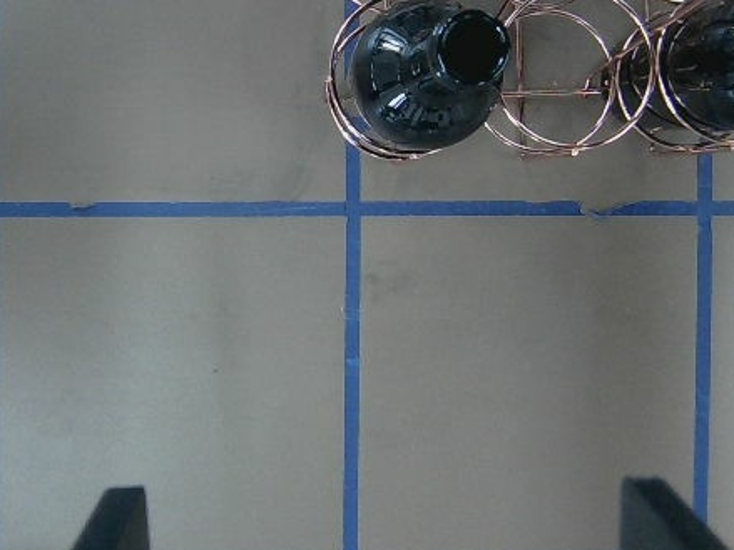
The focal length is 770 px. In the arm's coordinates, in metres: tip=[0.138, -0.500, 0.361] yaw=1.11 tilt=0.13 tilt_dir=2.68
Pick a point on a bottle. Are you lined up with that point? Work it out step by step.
Bottle: at (430, 56)
Going straight down, the gripper lands at: (342, 321)
Gap right in the image ~ 0.028 m
Gap up in the image ~ 0.118 m
Image right, in the arm's axes = (cos(yaw), sin(yaw)) = (cos(1.11), sin(1.11)) = (0.445, 0.896)
Image up, in the arm's axes = (-sin(yaw), cos(yaw)) = (-0.896, 0.445)
Move = gap right * image right + gap up * image up = 0.028 * (0.445, 0.896) + 0.118 * (-0.896, 0.445) = (-0.093, 0.078) m
New position = tip + move = (0.138, -0.500) + (-0.093, 0.078) = (0.045, -0.422) m
Distance to move = sqrt((-0.093)**2 + 0.078**2) = 0.121 m
Lined up (within 0.02 m)? 0.121 >= 0.02, so no
